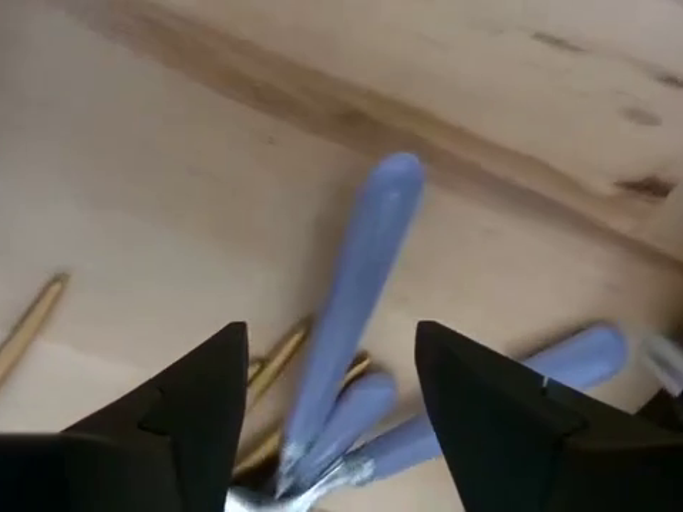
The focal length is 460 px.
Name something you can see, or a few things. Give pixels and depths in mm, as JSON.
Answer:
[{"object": "silver spoon handles", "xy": [327, 384], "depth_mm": 131}]

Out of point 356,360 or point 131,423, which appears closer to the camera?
point 131,423

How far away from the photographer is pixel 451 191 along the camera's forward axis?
0.115m

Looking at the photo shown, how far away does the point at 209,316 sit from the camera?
0.406ft

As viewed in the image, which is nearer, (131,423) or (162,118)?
(131,423)

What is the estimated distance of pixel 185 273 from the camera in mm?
117

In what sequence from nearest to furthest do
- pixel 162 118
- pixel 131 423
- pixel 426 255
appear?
1. pixel 131 423
2. pixel 162 118
3. pixel 426 255

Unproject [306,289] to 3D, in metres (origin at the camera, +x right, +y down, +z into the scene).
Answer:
(-0.010, 0.009, 0.123)

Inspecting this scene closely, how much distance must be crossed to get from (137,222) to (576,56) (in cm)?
10.6

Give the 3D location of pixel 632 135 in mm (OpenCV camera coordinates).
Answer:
(67, -28, 114)

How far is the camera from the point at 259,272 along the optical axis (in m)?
0.119

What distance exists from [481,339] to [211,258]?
8.1cm

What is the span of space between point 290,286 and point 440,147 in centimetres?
5.1

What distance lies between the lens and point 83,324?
120 millimetres

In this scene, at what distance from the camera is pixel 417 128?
0.107 metres

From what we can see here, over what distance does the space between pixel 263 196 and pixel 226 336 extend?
35mm

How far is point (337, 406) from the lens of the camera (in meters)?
0.139

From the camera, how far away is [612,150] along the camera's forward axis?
115mm
